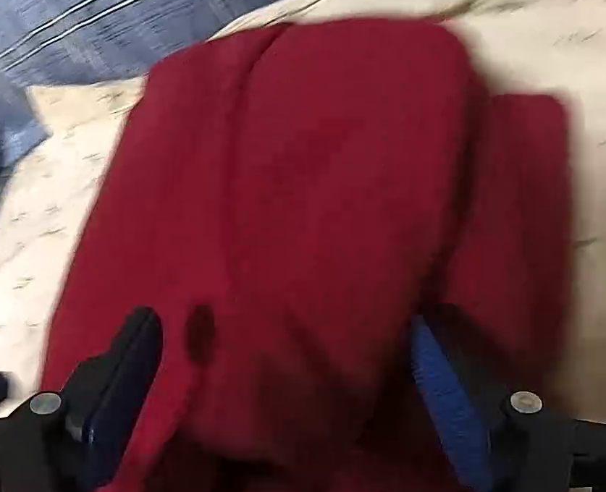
In the comparison between the surface at (428, 271) and the surface at (64, 151), the closer to the camera is the surface at (428, 271).
In the comparison between the surface at (364, 187) and the surface at (48, 225), the closer to the camera is the surface at (364, 187).
In the comparison between the surface at (583, 437) and the surface at (536, 136), the closer to the camera is the surface at (583, 437).
The surface at (307, 297) appears at a camera distance of 12.4 cm.
